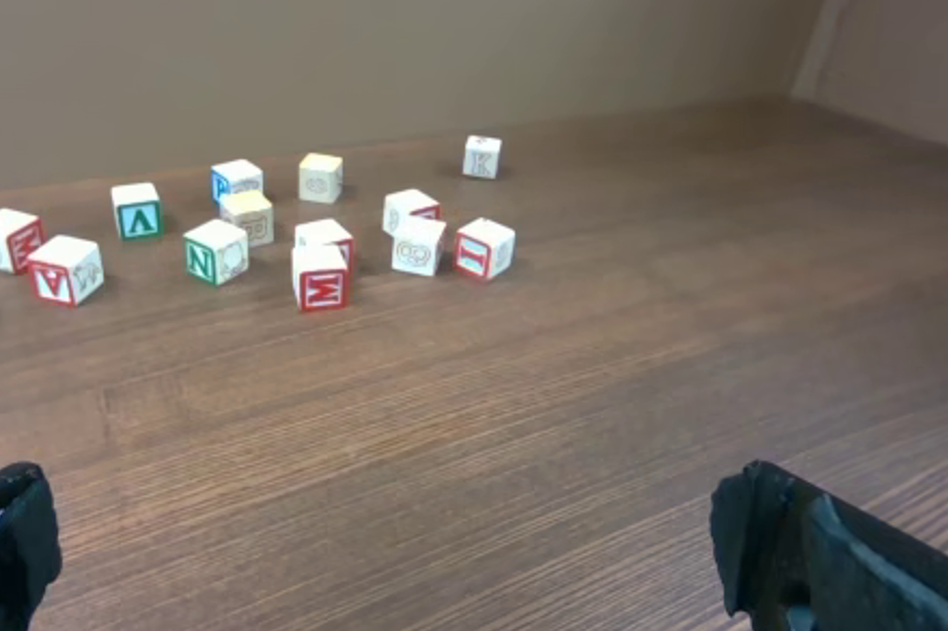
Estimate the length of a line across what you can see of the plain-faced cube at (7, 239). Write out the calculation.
True size: about 4.0 cm
Opposite edges: (7, 209), (7, 270)
Size in the image = 270 - 209 = 61 px
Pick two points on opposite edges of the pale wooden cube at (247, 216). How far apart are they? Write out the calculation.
True size: about 3.9 cm
Opposite edges: (243, 192), (252, 245)
Size in the image = sqrt((252 - 243)^2 + (245 - 192)^2) = 54 px
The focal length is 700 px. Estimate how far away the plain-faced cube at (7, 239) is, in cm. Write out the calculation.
Depth = focal length * true size / size in the image = 700 * 4.0 / 61 = 45.9 cm
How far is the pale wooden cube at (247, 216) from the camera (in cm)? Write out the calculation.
Depth = focal length * true size / size in the image = 700 * 3.9 / 54 = 50.6 cm
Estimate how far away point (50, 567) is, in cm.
9.5
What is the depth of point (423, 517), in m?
0.308
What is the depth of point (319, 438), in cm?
34.6
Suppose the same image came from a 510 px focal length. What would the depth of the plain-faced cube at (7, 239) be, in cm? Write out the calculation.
Depth = focal length * true size / size in the image = 510 * 4.0 / 61 = 33.4 cm
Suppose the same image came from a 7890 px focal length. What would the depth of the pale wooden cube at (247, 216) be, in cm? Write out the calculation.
Depth = focal length * true size / size in the image = 7890 * 3.9 / 54 = 569.8 cm
